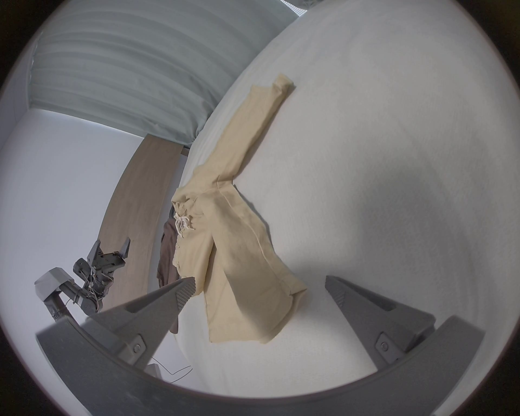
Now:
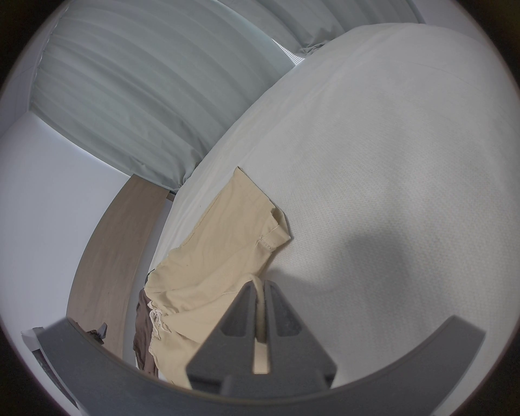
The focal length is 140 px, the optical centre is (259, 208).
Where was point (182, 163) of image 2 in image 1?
[194, 116]
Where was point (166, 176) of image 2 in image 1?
[179, 132]
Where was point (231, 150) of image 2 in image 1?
[245, 85]
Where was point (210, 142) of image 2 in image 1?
[220, 92]
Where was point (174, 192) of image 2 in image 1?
[188, 147]
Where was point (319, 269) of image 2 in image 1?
[313, 87]
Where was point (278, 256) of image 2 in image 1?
[288, 98]
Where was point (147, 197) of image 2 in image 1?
[163, 153]
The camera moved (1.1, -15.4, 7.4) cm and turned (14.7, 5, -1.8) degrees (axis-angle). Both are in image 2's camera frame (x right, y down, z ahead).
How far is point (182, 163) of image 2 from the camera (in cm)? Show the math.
Same point in image 1: (194, 116)
Lens distortion: too large to triangulate
Depth by eye ≈ 105.2 cm
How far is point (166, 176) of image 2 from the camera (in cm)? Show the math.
Same point in image 1: (179, 132)
Lens distortion: too large to triangulate
Depth by eye ≈ 111.4 cm
